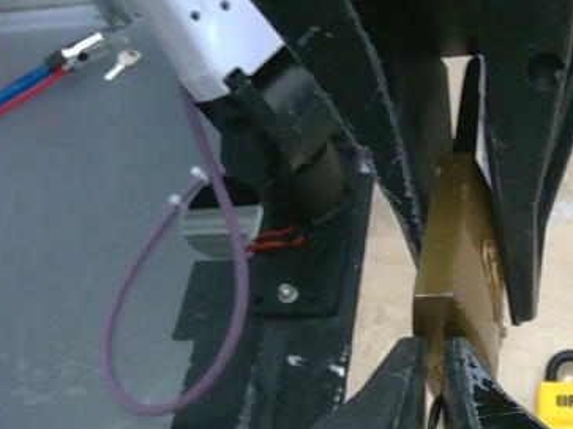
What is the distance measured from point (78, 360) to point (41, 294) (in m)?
0.076

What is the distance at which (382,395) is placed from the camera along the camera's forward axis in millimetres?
102

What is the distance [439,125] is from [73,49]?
60.5cm

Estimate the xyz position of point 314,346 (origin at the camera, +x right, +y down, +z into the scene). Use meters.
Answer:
(0.020, 0.089, 0.467)

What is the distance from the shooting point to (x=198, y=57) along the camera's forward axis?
0.409 meters

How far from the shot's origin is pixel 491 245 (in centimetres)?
16.3

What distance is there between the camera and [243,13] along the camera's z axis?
1.347 feet

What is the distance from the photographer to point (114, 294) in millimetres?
546

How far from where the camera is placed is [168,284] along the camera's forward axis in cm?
53.6

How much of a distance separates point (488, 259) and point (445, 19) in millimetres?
62

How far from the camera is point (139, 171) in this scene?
621 millimetres

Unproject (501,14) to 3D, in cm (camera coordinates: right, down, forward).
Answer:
(4.1, -3.9, 12.9)

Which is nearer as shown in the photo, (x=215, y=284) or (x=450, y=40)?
(x=450, y=40)

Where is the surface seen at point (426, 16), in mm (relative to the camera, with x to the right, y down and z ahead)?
(35, -50, 170)

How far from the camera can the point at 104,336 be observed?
0.522 m

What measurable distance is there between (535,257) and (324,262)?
0.331 meters

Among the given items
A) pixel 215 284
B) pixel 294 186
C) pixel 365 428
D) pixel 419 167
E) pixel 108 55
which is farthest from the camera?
pixel 108 55

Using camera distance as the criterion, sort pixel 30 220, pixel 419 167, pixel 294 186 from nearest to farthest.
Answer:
pixel 419 167 → pixel 294 186 → pixel 30 220

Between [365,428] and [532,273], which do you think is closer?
[365,428]

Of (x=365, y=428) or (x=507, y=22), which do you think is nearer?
(x=365, y=428)

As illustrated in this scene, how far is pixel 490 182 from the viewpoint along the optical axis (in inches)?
6.36

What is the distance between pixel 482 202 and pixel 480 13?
0.049 meters
